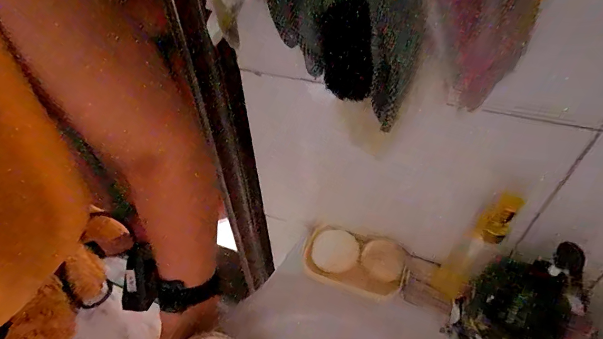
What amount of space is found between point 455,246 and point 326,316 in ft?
0.594

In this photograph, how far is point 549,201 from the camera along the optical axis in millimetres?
327

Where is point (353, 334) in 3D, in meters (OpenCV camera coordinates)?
(0.063, 0.200, 0.402)

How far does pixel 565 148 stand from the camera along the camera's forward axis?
288 mm

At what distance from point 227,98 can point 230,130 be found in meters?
0.044

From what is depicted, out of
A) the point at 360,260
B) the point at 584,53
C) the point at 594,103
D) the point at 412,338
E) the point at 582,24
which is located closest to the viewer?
the point at 582,24

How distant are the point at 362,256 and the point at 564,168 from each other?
0.244m

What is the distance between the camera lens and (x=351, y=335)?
15.82 inches

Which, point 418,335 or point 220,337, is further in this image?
point 418,335

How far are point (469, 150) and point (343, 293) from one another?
0.231 m

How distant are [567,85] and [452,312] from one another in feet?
0.908

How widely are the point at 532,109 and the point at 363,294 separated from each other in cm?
28.2

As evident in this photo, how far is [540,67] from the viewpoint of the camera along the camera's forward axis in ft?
0.759

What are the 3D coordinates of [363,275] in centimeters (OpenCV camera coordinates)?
(8.2, 13.9, 43.9)

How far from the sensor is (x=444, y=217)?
40.3 centimetres

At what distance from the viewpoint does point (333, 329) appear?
15.95 inches

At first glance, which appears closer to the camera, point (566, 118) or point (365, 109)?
point (566, 118)

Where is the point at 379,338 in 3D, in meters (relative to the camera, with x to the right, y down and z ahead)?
(0.093, 0.202, 0.398)

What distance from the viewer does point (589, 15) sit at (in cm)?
17.7

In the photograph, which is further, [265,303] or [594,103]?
[265,303]

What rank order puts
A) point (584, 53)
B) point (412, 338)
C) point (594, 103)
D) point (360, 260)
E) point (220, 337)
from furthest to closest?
1. point (360, 260)
2. point (412, 338)
3. point (220, 337)
4. point (594, 103)
5. point (584, 53)

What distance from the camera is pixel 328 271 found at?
1.453 ft

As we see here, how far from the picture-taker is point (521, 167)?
0.322m
